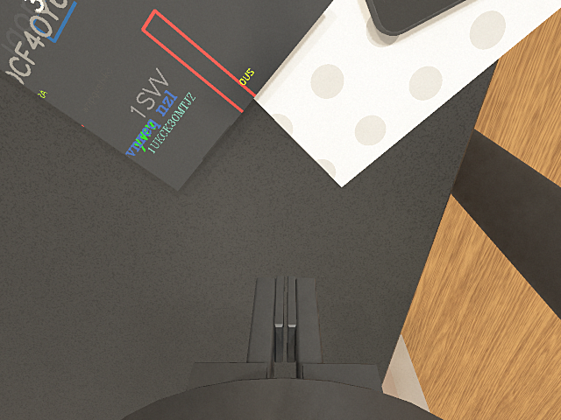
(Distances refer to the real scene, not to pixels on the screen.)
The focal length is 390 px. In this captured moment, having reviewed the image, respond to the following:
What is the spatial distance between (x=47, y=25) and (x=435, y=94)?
199 millimetres

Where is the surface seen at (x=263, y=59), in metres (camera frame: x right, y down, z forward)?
(-0.008, -0.075, 0.192)

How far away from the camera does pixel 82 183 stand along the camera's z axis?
238 millimetres

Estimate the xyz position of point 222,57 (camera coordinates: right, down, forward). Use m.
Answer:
(-0.029, -0.076, 0.192)

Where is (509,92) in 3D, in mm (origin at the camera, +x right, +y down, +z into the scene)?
(673, -346, 1118)

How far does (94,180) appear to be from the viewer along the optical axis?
237mm

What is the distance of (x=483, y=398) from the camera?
1.81 m

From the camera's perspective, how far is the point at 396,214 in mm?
250

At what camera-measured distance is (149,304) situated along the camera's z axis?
11.26 inches

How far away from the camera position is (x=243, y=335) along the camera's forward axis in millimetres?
303

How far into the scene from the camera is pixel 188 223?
25.3cm

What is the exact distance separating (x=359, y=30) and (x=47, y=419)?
40.9 cm

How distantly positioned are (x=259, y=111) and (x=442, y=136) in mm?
108

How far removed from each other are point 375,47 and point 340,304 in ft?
0.59

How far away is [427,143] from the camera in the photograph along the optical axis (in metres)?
0.23

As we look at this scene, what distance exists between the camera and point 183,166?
220 mm
